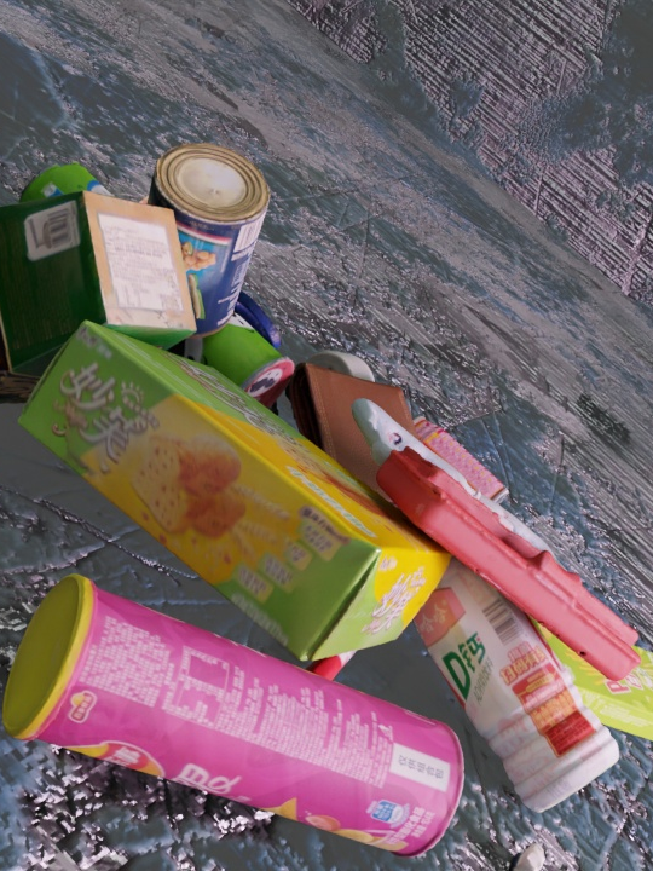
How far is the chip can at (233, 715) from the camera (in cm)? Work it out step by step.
Edge pixels: (20, 648), (462, 794)
Physical size across the line of sight ≈ 21.5 cm
Size in pixels = sqrt((462 - 20)^2 + (794 - 648)^2) = 465 px
Focal length ≈ 1110 px
Depth = focal length * physical size / size in pixels = 1110 * 21.5 / 465 = 51.3 cm
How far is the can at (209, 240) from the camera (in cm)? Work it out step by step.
Edge pixels: (162, 155), (224, 325)
Physical size across the line of sight ≈ 12.0 cm
Size in pixels = sqrt((224 - 162)^2 + (325 - 155)^2) = 181 px
Depth = focal length * physical size / size in pixels = 1110 * 12.0 / 181 = 73.6 cm
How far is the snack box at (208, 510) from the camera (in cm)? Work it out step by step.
Edge pixels: (60, 349), (402, 634)
Physical size across the line of sight ≈ 25.0 cm
Size in pixels = sqrt((402 - 60)^2 + (634 - 349)^2) = 445 px
Depth = focal length * physical size / size in pixels = 1110 * 25.0 / 445 = 62.4 cm
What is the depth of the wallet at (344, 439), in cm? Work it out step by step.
Edge pixels: (300, 363), (408, 433)
Physical size across the line of sight ≈ 9.6 cm
Size in pixels = sqrt((408 - 300)^2 + (433 - 363)^2) = 129 px
Depth = focal length * physical size / size in pixels = 1110 * 9.6 / 129 = 82.6 cm
